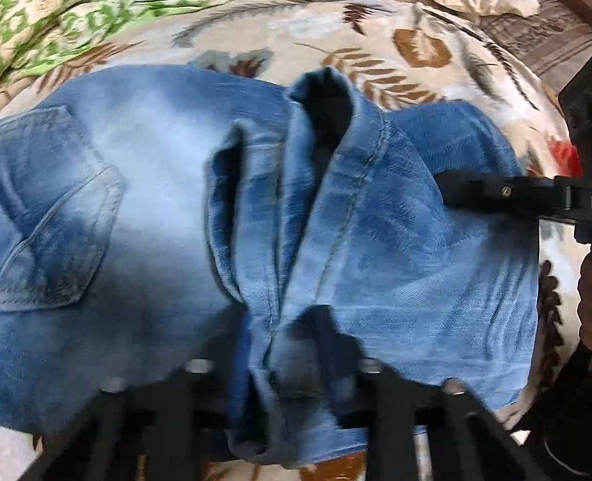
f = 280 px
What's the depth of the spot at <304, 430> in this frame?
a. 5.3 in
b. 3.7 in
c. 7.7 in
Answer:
b.
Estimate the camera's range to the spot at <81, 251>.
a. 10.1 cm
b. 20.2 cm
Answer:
a.
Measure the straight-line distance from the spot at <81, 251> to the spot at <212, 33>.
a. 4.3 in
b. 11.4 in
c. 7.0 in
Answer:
b.
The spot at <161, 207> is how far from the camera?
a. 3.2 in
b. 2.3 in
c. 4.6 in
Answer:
c.
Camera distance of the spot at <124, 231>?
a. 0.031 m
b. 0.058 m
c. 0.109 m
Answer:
c.
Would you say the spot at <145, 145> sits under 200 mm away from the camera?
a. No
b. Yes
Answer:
b.
